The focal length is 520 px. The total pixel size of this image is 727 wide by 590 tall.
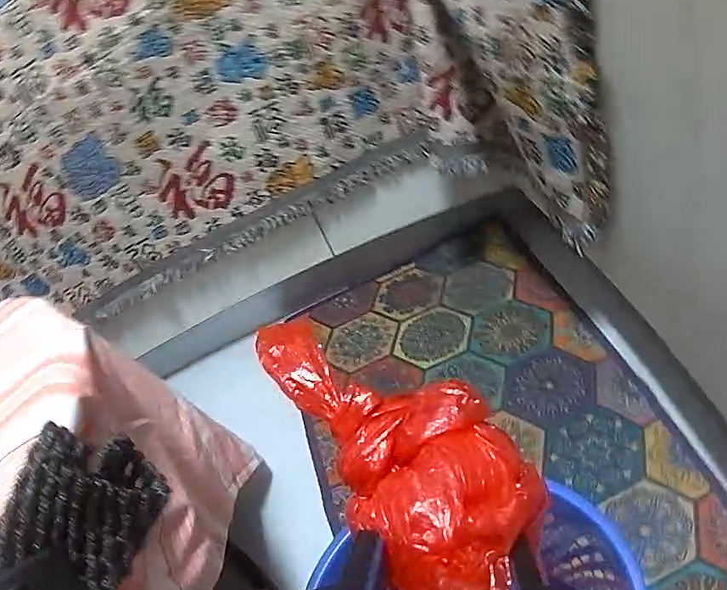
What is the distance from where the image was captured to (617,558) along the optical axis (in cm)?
29.5

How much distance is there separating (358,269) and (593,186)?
0.51 m

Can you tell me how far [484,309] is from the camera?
33.70 inches

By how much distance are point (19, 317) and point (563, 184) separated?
61.0 cm

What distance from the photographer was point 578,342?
0.74m

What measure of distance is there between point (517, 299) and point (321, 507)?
459mm

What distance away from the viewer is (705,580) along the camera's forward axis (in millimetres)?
426

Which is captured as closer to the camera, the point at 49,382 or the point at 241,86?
the point at 49,382

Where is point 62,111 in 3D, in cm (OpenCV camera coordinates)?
(-44.3, -29.1, 64.8)

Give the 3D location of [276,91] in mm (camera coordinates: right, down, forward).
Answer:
(-133, -303, 728)

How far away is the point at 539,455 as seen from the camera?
0.63 meters

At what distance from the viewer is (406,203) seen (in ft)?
2.97

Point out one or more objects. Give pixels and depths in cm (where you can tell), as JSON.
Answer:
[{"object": "hexagon-patterned mat", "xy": [619, 432], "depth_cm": 60.8}, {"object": "knotted red plastic bag", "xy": [441, 492], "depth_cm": 12.7}, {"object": "orange-striped cover", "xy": [17, 398], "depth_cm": 30.5}, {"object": "blue basket", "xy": [611, 568]}, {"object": "patterned blanket", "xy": [195, 76], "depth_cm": 68.6}, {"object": "rope", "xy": [68, 525]}]

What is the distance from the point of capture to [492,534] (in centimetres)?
11.8

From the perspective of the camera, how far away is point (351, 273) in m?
0.98

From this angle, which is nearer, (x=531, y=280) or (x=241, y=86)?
(x=241, y=86)

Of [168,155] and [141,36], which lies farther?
[168,155]

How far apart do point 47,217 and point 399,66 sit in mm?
593
